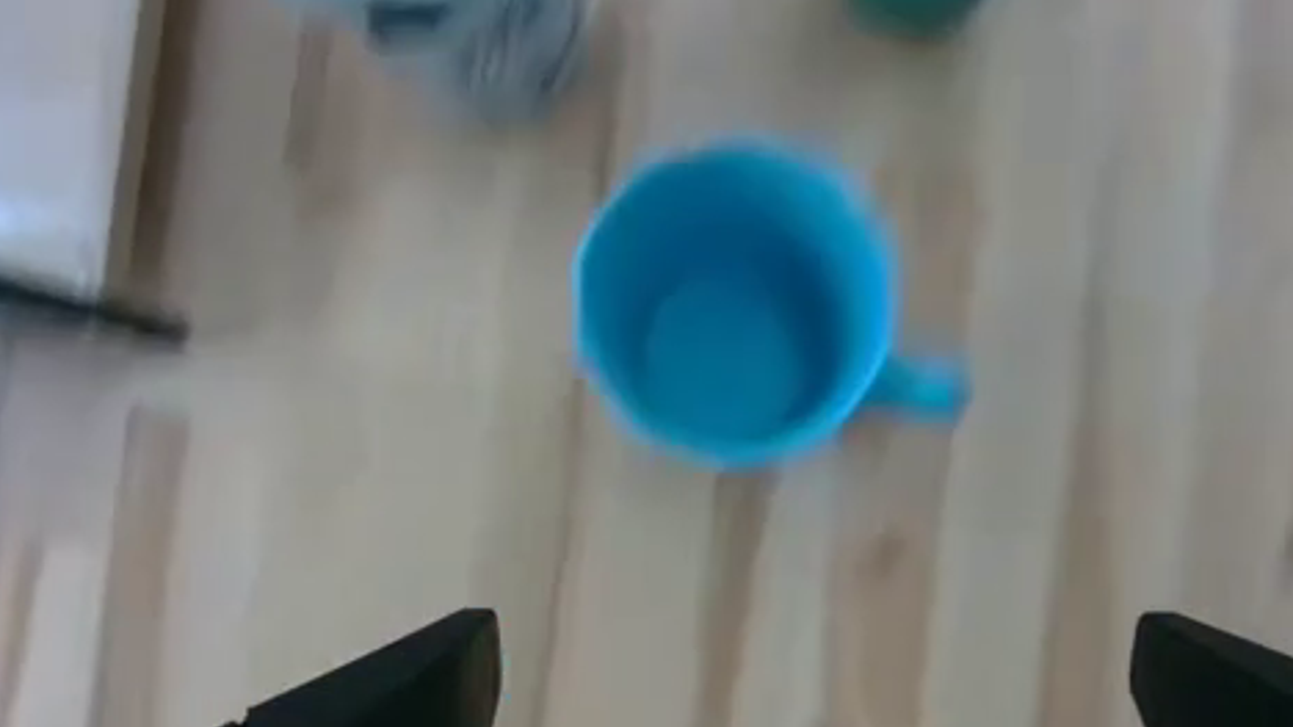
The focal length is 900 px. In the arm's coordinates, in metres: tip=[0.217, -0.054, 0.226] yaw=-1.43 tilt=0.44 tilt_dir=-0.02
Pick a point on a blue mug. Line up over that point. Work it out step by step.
Blue mug: pixel (736, 294)
Going straight down, the gripper lands at: (724, 595)
Gap right in the picture ≈ 0.005 m
Gap up in the picture ≈ 0.110 m
Picture right, in the arm's axes = (cos(yaw), sin(yaw)) = (cos(-1.43), sin(-1.43)) = (0.140, -0.990)
Picture up, in the arm's axes = (-sin(yaw), cos(yaw)) = (0.990, 0.140)
Move = gap right × picture right + gap up × picture up = 0.005 × (0.140, -0.990) + 0.110 × (0.990, 0.140) = (0.110, 0.010) m
New position = tip + move = (0.217, -0.054) + (0.110, 0.010) = (0.327, -0.044) m
Length of the move = √(0.110² + 0.010²) = 0.110 m
Lined up to begin with (within 0.02 m)? 0.110 ≥ 0.02, so no
